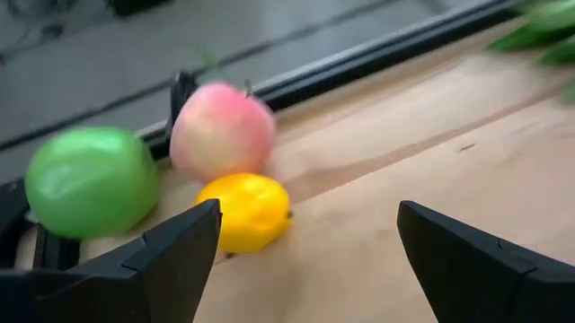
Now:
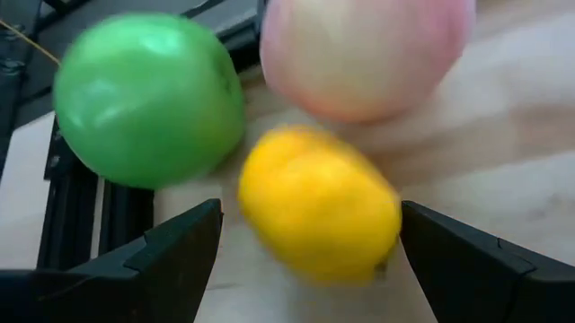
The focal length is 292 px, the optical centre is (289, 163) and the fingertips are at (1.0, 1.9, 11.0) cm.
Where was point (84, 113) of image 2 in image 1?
[52, 186]
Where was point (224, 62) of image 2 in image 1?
[147, 154]
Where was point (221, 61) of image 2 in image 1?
[145, 153]
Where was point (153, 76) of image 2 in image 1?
[103, 162]
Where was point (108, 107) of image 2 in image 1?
[72, 181]
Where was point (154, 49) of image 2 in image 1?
[106, 146]
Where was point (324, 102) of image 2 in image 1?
[207, 175]
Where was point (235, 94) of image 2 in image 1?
[154, 174]
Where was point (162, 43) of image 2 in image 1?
[110, 142]
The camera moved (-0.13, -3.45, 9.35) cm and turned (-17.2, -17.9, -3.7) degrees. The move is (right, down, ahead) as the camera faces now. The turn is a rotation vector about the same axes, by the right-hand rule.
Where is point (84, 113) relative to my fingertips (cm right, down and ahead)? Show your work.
Same point in image 1: (52, 186)
Lens distortion: small
With the camera's turn undone = (52, 186) rotated by (17.2, 17.9, 3.7) degrees = (174, 90)
Parallax in x = 174 - 84 = 90 px
Pixels from centre = 174 - 289 = -115 px
Depth = (focal length * move right - pixels from centre * move ahead) / parallax = (292 * (-0.13) - (-115) * 9.35) / 90 = (-37.96 - (-1075.25)) / 90 = 1037.29 / 90 = 11.5 cm
Right of the camera ~ -8.2 cm
Down from the camera ~ -2.0 cm
Offset = (right, down, depth) - fingertips = (-8.2, -2.0, 11.5) - (1.0, 1.9, 11.0) = (-9.2, -3.9, 0.5) cm
Between the fingers? no
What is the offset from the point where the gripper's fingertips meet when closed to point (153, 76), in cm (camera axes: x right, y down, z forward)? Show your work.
Same point in image 1: (103, 162)
Lens distortion: small
With the camera's turn undone = (103, 162) rotated by (17.2, 17.9, 3.7) degrees = (211, 69)
Parallax in x = 211 - 153 = 58 px
Pixels from centre = 211 - 289 = -78 px
Depth = (focal length * move right - pixels from centre * move ahead) / parallax = (292 * (-0.13) - (-78) * 9.35) / 58 = (-37.96 - (-729.3)) / 58 = 691.34 / 58 = 11.9 cm
Right of the camera = (x - centre x) * depth / focal length = (153 - 289) * 11.9 / 292 = -5.5 cm
Down from the camera = (y - centre y) * depth / focal length = (76 - 163) * 11.9 / 292 = -3.5 cm
Offset = (right, down, depth) - fingertips = (-5.5, -3.5, 11.9) - (1.0, 1.9, 11.0) = (-6.5, -5.4, 0.9) cm
Between the fingers? no
